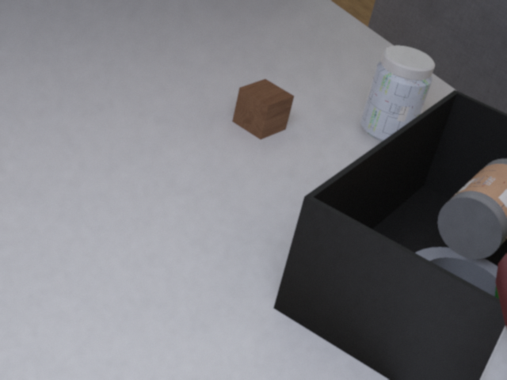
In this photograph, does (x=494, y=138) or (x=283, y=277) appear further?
(x=494, y=138)

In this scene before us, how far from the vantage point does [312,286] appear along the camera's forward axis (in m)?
0.765

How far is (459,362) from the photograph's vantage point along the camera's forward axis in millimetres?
707

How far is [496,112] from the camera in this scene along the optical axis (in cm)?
93.4

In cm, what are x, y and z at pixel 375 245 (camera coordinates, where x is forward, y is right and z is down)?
(71.2, 9.4, 4.3)

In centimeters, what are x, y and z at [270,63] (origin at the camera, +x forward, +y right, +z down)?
(120.0, 2.2, -16.5)

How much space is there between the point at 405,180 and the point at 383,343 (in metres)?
0.244

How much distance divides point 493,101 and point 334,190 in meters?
0.791

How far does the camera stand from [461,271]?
0.834 metres

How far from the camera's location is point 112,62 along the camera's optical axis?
43.99 inches

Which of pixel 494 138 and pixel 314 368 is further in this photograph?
pixel 494 138

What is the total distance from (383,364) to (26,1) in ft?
2.385

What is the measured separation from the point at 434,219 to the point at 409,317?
0.262 m

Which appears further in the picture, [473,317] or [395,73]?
[395,73]

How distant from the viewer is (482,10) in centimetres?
146.9

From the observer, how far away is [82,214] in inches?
33.70

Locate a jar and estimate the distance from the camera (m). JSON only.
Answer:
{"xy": [397, 91], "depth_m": 1.043}

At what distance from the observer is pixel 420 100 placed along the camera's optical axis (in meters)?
1.056
